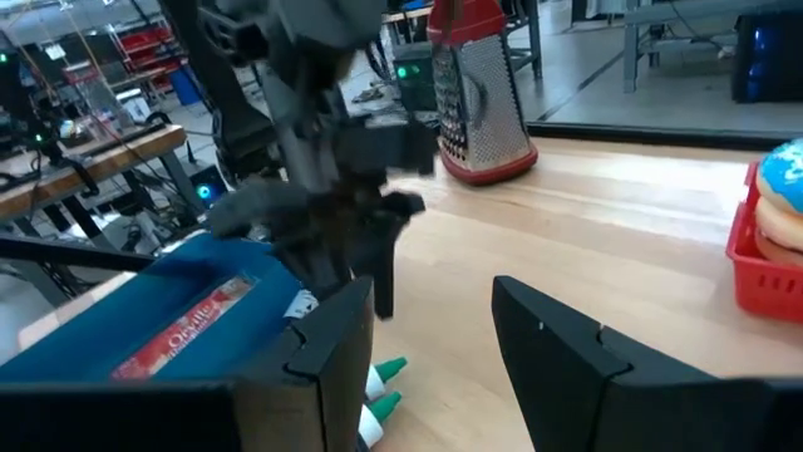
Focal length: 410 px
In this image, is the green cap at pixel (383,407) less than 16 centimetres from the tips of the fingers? No
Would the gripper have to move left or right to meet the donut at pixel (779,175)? Right
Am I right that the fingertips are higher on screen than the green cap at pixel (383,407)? Yes
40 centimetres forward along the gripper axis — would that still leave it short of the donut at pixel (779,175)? No
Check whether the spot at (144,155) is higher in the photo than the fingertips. Yes
